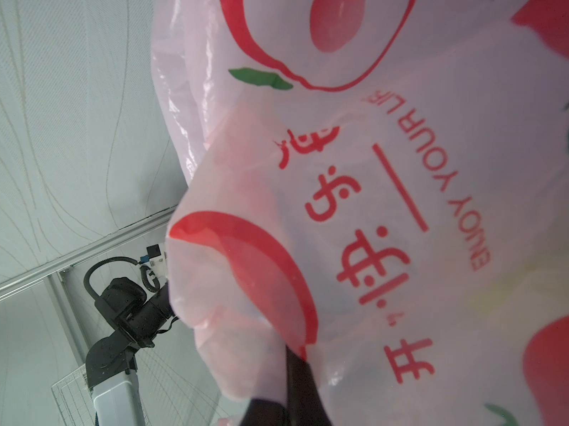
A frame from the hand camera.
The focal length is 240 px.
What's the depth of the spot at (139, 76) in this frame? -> Approx. 396 millimetres
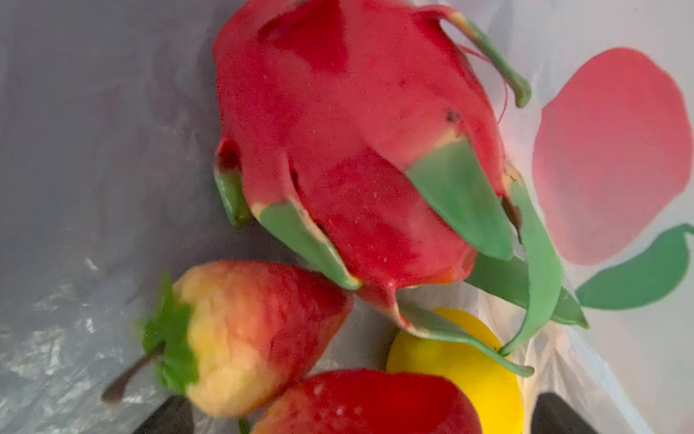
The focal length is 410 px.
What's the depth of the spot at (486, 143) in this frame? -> Approx. 117 millimetres
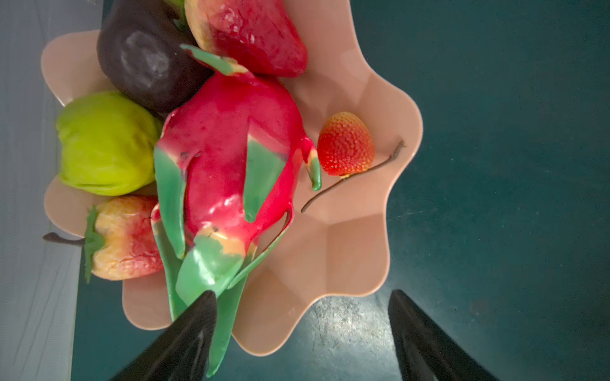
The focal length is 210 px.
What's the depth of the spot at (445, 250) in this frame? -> Approx. 207 millimetres
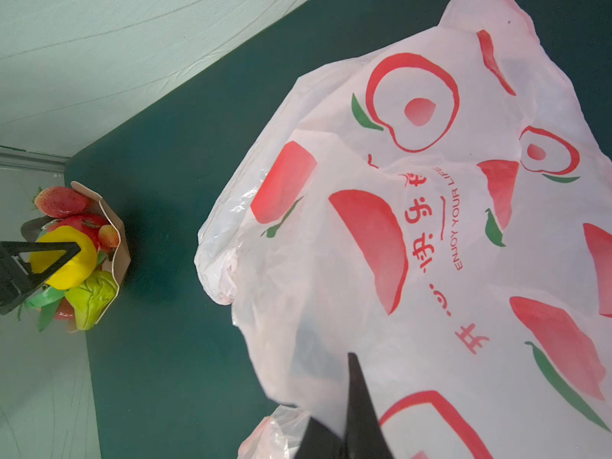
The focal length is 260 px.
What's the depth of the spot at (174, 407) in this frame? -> Approx. 514 millimetres
